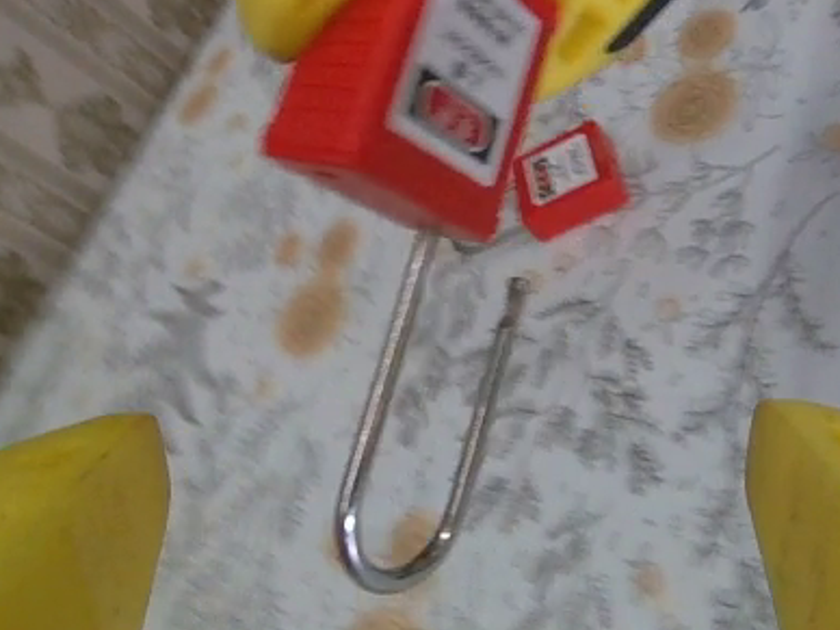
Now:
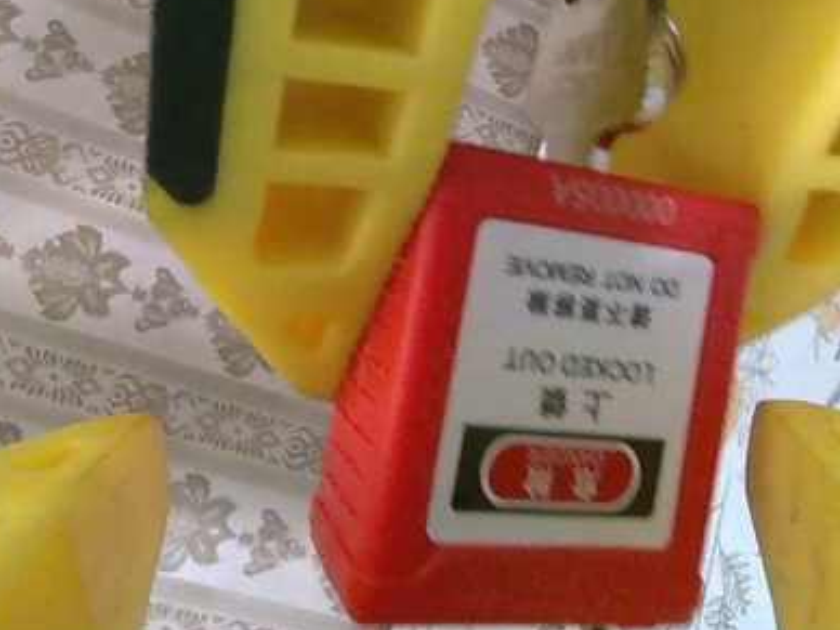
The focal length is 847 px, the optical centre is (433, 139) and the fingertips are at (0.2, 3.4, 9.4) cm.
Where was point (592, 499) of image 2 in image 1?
[464, 140]
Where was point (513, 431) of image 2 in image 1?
[438, 79]
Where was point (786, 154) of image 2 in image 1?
out of view
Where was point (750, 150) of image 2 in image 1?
out of view
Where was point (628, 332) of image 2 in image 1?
[498, 46]
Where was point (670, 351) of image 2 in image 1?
[512, 68]
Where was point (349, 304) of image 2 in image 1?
out of view
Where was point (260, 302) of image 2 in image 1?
out of view
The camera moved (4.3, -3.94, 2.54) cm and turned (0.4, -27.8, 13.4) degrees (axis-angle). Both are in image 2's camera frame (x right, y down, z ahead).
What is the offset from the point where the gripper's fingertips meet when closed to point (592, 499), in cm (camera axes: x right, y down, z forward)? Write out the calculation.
Match in image 1: (464, 140)
Lens distortion: small
Without the rotation = (464, 140) rotated by (-0.4, 27.8, -13.4) degrees = (916, 85)
Shift in y = 85 − 499 = -414 px
Pixels from centre = 85 − 139 = -54 px
Depth = (focal length × move down − pixels from centre × move ahead) / shift = (847 × (-3.94) − (-54) × 2.54) / (-414) = (-3337.18 − (-137.16)) / (-414) = -3200.02 / (-414) = 7.7 cm
Right of the camera = (x − centre x) × depth / focal length = (592 − 433) × 7.7 / 847 = 1.4 cm
Down from the camera = (y − centre y) × depth / focal length = (499 − 139) × 7.7 / 847 = 3.3 cm
Offset = (right, down, depth) − fingertips = (1.4, 3.3, 7.7) − (0.2, 3.4, 9.4) = (1.2, -0.1, -1.7) cm
Would closing now pinch that exact spot? yes
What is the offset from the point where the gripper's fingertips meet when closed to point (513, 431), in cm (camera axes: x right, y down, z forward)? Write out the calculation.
Match in image 1: (438, 79)
Lens distortion: small
Without the rotation = (438, 79) rotated by (-0.4, 27.8, -13.4) degrees = (865, 25)
Shift in y = 25 − 431 = -406 px
Pixels from centre = 25 − 139 = -114 px
Depth = (focal length × move down − pixels from centre × move ahead) / shift = (847 × (-3.94) − (-114) × 2.54) / (-406) = (-3337.18 − (-289.56)) / (-406) = -3047.62 / (-406) = 7.5 cm
Right of the camera = (x − centre x) × depth / focal length = (513 − 433) × 7.5 / 847 = 0.7 cm
Down from the camera = (y − centre y) × depth / focal length = (431 − 139) × 7.5 / 847 = 2.6 cm
Offset = (right, down, depth) − fingertips = (0.7, 2.6, 7.5) − (0.2, 3.4, 9.4) = (0.5, -0.8, -1.9) cm
Would closing now pinch that exact spot? maybe
